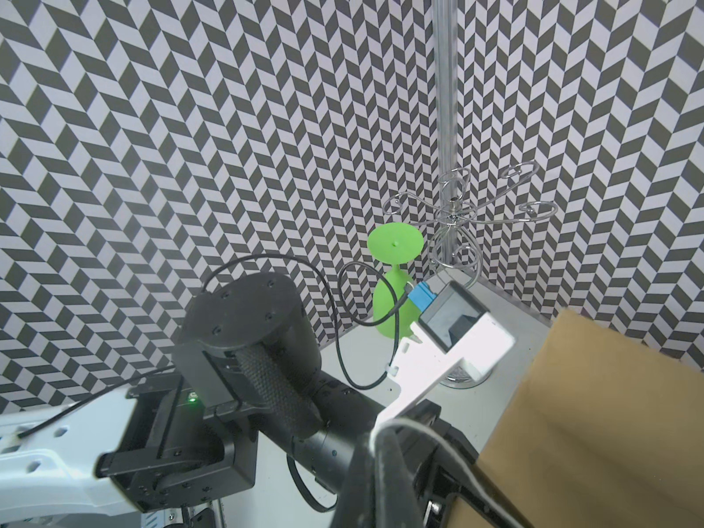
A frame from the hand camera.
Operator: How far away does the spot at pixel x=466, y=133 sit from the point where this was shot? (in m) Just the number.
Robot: 0.624
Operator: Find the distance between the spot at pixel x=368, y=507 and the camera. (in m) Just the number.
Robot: 0.063
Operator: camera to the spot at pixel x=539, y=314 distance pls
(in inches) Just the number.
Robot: 25.8
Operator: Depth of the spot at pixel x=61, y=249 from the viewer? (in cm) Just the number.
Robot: 41.4
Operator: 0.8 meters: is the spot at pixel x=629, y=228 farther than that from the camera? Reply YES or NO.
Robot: NO
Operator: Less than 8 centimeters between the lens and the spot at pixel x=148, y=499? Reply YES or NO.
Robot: NO
